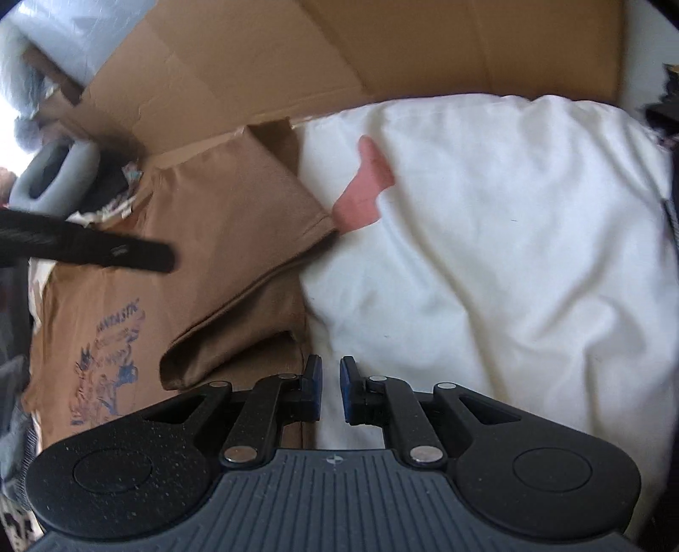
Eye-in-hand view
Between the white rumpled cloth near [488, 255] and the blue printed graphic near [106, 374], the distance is 0.363 m.
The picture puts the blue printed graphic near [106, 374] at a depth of 0.264 m.
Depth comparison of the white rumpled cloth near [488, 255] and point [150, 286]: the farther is point [150, 286].
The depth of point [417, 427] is 0.066 m.
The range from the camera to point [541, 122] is 0.157 m.
